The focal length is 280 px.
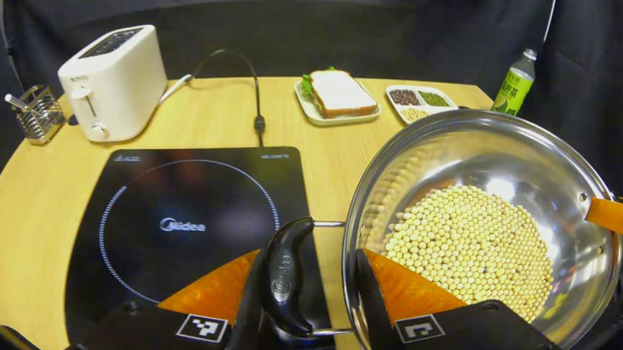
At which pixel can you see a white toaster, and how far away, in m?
[114,80], 0.293 m

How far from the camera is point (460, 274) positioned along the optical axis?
183 millimetres

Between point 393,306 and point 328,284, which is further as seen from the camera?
point 328,284

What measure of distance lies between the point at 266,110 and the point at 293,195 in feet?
0.796

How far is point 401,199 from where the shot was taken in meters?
0.217

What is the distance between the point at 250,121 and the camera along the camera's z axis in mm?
442

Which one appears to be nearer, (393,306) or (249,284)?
(393,306)

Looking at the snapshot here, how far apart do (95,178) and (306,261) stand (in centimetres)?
32.9

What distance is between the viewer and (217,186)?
0.946ft

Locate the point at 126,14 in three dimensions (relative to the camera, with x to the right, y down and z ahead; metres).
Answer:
(-0.430, -0.386, 0.404)

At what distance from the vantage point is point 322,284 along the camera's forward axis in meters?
0.227

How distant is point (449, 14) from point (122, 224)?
813mm

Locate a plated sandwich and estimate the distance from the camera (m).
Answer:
[337,94], 0.457 m

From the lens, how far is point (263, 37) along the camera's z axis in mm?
539

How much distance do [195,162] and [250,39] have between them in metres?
0.400

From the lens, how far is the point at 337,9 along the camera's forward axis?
50.7 centimetres

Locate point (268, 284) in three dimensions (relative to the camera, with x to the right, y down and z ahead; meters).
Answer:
(-0.021, 0.061, 0.123)

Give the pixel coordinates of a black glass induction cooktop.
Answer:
[185,226]

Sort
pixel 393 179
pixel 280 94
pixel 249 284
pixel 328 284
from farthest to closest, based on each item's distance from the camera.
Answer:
pixel 280 94, pixel 328 284, pixel 393 179, pixel 249 284

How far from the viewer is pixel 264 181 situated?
301 mm
